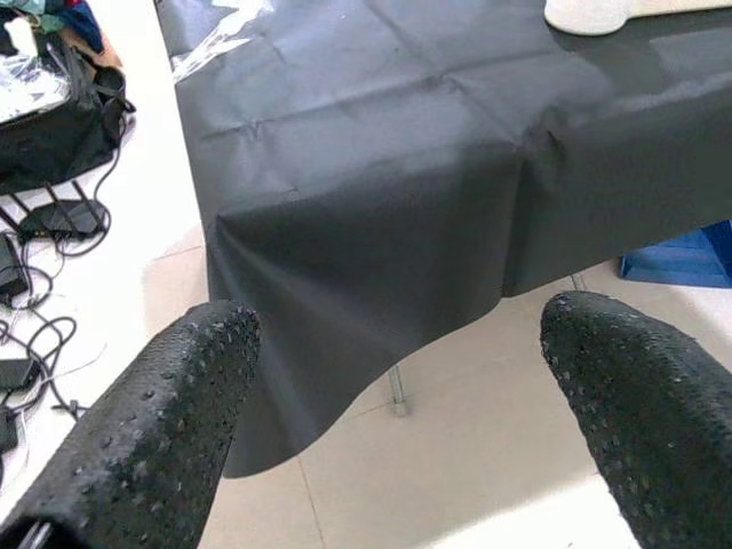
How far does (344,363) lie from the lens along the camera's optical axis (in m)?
0.257

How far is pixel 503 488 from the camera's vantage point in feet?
2.540

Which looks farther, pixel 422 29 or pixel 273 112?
pixel 422 29

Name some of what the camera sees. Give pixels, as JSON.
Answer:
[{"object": "blue box", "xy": [679, 254]}]

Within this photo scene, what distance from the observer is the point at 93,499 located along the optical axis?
2.02 inches

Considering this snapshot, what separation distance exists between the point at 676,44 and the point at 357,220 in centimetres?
25.9

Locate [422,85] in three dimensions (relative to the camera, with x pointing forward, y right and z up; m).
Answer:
(0.293, 0.030, 0.116)

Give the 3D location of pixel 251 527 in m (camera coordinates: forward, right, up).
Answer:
(0.737, -0.197, -0.411)

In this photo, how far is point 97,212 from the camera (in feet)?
3.658

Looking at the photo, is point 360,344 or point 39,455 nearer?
point 360,344

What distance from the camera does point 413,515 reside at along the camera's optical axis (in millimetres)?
751

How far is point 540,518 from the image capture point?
747mm

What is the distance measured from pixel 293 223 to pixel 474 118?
123 mm

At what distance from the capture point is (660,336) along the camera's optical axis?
0.074 metres

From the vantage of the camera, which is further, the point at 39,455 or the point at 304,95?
the point at 39,455

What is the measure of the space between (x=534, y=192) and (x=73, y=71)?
4.470 ft

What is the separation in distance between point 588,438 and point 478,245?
0.194 meters

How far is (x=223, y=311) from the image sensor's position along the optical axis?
0.090 metres
